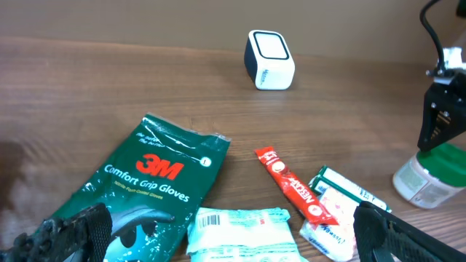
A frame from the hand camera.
Work out how far the gripper fingertips are from the red sachet. 9 inches
I need to center on the green lid. Shift left or right? Right
How far must the jaws travel forward to reach the level of the green packet at (151,183)? 6 inches
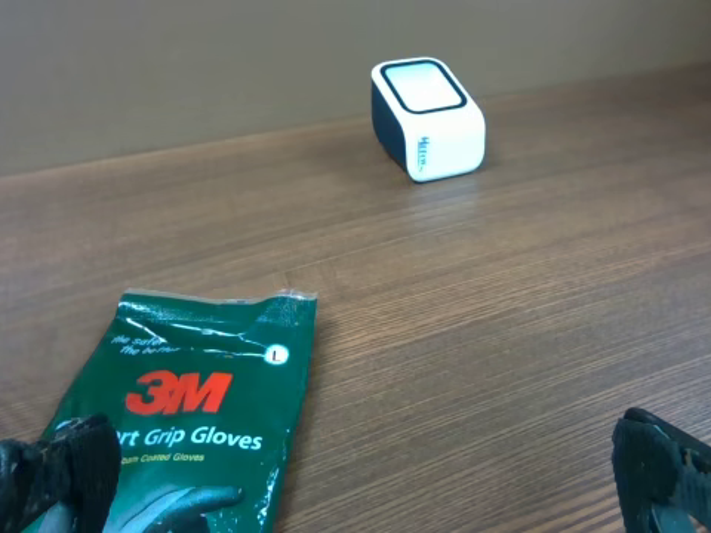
Work out how far the gripper fingertips are from the small white box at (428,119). 16 inches
I need to center on the green packet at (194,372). Shift left or right? Left
How far must the jaws travel forward to reach the level of the green packet? 6 inches
